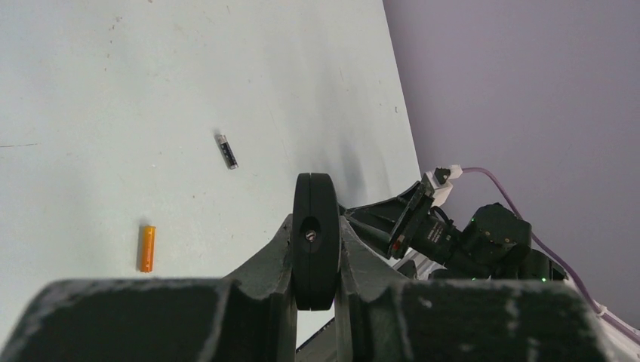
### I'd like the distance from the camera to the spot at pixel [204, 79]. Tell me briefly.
The spot at pixel [204, 79] sits 388 millimetres from the camera.

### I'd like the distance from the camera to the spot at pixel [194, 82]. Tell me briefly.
The spot at pixel [194, 82] sits 376 millimetres from the camera.

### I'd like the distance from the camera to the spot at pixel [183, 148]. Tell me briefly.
The spot at pixel [183, 148] sits 356 millimetres from the camera.

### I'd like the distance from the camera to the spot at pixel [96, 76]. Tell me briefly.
The spot at pixel [96, 76] sits 301 millimetres from the camera.

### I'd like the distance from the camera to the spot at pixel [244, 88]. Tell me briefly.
The spot at pixel [244, 88] sits 431 millimetres from the camera.

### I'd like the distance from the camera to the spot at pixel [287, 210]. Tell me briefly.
The spot at pixel [287, 210] sits 460 millimetres from the camera.

